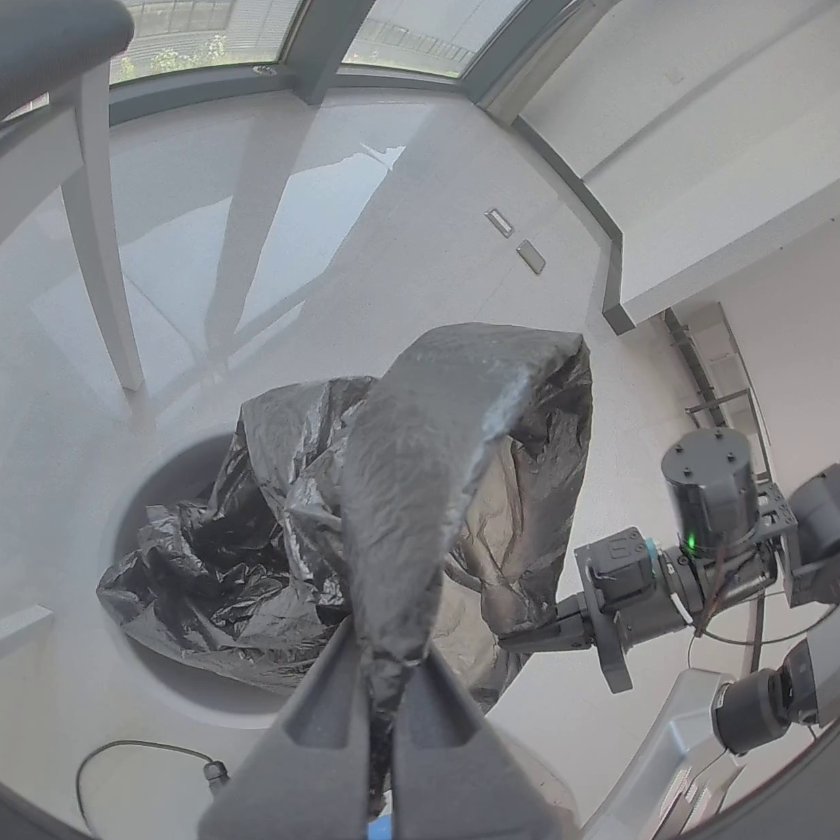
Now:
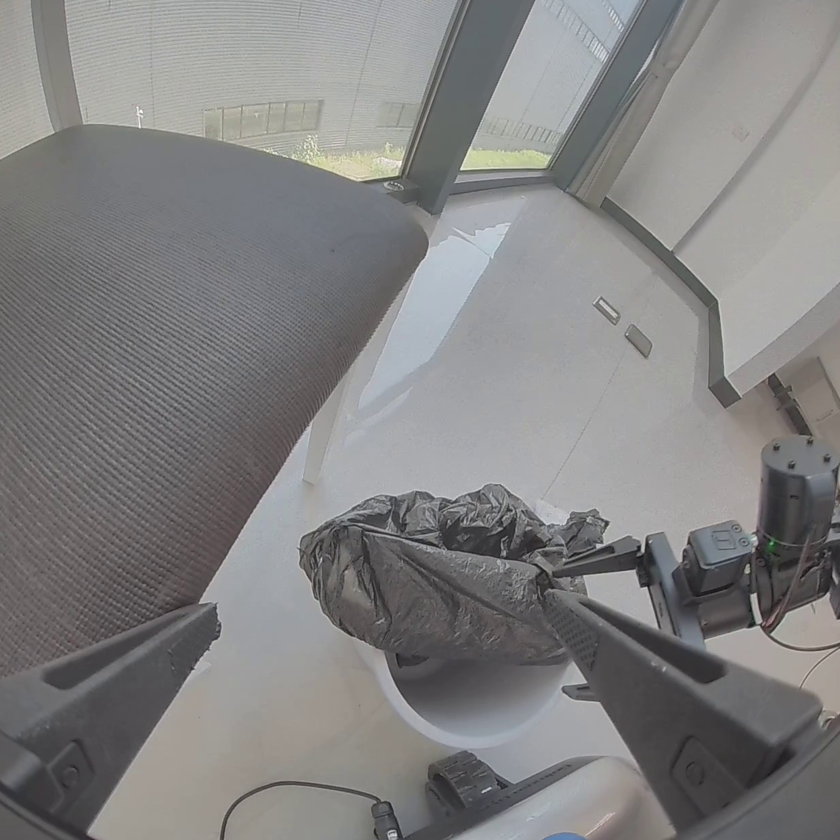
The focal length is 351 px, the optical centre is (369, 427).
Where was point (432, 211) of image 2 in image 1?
[309, 100]
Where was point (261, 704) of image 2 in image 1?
[84, 663]
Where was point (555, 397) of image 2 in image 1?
[426, 305]
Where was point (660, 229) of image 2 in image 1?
[572, 156]
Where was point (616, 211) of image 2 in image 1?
[527, 131]
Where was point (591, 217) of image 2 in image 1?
[499, 134]
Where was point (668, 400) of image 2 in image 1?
[558, 320]
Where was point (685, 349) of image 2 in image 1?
[582, 273]
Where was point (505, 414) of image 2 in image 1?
[362, 321]
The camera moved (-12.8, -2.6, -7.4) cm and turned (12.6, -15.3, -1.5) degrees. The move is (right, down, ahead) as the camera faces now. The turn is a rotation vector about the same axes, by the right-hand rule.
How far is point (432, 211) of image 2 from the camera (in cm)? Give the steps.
Same point in image 1: (309, 100)
Lens distortion: too large to triangulate
Depth by eye: about 108.7 cm
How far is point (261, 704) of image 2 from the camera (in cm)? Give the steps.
Same point in image 1: (84, 663)
Lens distortion: too large to triangulate
Depth by eye: about 39.0 cm
